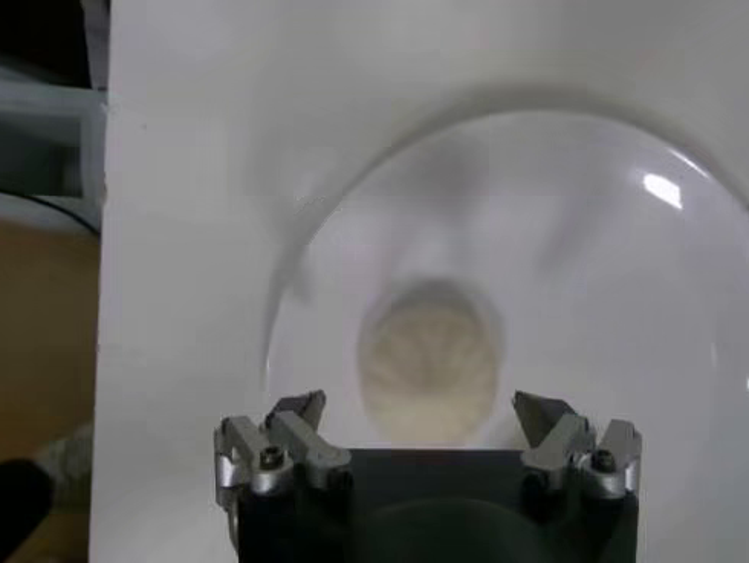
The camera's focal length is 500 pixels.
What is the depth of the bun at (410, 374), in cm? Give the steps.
Actual span ~ 8.2 cm
Opposite edges: (359, 374), (496, 374)
Span in the image = 496 - 359 = 137 px
Depth = focal length * actual span / span in the image = 500 * 8.2 / 137 = 29.9 cm
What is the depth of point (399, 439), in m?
0.302
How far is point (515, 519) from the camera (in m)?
0.132
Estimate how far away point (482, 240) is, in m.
0.296
